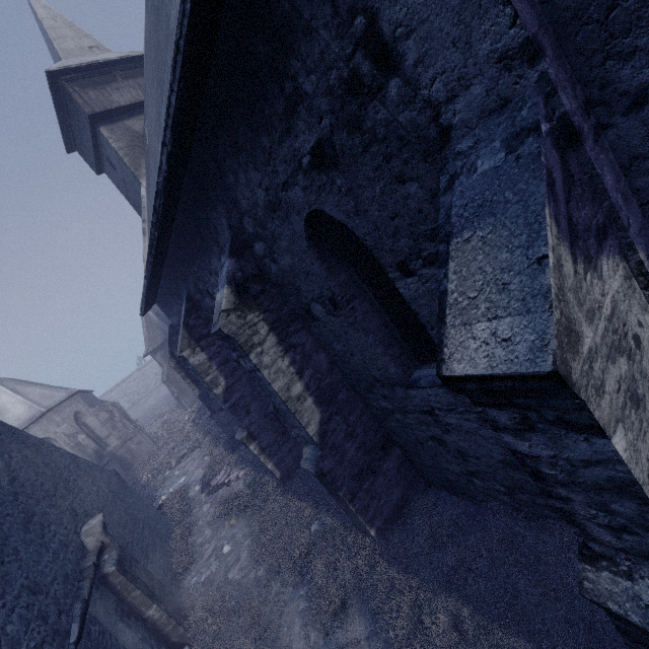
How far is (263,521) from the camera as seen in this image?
8578 millimetres

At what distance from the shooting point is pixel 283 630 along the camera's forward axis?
5840mm

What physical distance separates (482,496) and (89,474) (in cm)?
1092

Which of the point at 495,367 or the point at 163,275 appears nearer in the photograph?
the point at 495,367

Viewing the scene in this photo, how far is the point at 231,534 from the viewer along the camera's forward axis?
9.48 metres

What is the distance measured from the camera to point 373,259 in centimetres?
403

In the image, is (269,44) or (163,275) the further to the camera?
(163,275)

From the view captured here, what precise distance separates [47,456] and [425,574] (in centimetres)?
953

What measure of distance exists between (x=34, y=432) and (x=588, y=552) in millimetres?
29728

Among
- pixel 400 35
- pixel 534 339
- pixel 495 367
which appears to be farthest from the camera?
pixel 400 35

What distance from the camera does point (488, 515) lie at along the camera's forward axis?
4949 mm

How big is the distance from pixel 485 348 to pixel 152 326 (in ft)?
118

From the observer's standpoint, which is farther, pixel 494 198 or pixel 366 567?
pixel 366 567

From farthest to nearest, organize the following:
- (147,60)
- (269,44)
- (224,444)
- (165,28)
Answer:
(224,444) > (147,60) > (165,28) > (269,44)

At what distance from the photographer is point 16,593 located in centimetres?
426

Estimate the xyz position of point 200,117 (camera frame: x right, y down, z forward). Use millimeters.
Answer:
(-1522, -2541, 3977)

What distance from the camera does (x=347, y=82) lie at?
2547 mm

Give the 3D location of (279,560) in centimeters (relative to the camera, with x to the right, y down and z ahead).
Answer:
(-95, 498, 686)

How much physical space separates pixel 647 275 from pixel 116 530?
1147cm

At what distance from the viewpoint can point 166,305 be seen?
38.5 feet

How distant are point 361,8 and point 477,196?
150 centimetres

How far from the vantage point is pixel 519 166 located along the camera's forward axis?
1.82 metres

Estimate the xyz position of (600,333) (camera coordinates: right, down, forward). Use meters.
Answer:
(1.48, 0.05, 1.73)
